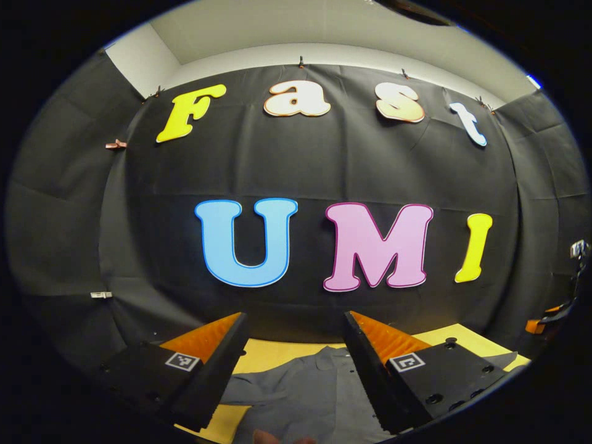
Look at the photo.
Could you estimate how far the tabletop @ 267,356 is from the camera?
Its depth is about 0.578 m.

Which of the spot at pixel 303,347 and the spot at pixel 410,188 is the camera farther from?
Probably the spot at pixel 303,347.

Calculate the distance from the tabletop @ 267,356 to the spot at pixel 170,324.
Close to 0.433 m.

Please estimate how far the spot at pixel 336,105 lies from the spot at pixel 278,142.
approx 0.267 m

Report the depth value at the spot at pixel 168,294.
Its depth is about 0.622 m.

How far is the spot at pixel 336,105 from me, looking through this camera?
0.582 m.

Estimate, in the real 3D scene, the distance from the spot at pixel 410,188 to the spot at pixel 168,294.
My estimate is 0.992 m.

